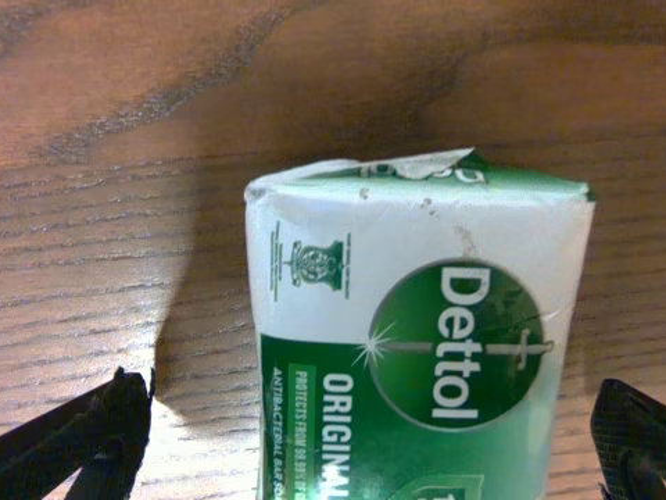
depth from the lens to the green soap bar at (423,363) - 69 mm
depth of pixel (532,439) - 72 mm
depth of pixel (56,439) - 73 mm
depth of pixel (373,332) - 69 mm
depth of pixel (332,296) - 68 mm
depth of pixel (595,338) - 96 mm
